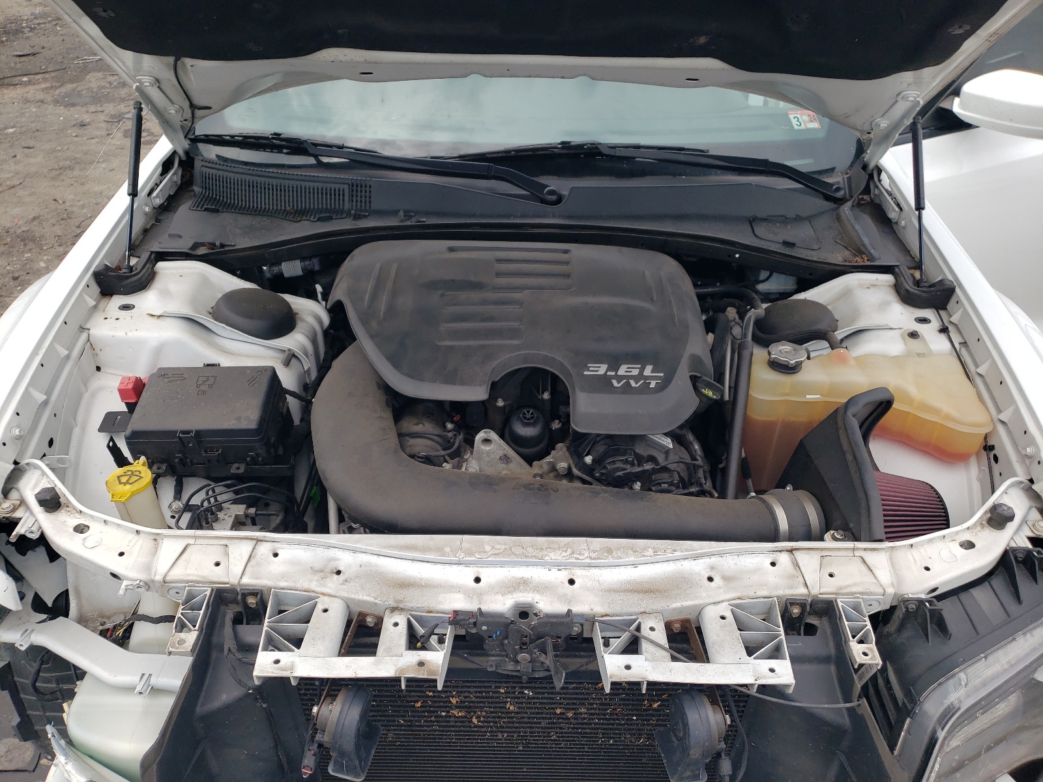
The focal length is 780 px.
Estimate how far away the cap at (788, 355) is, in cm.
126.3
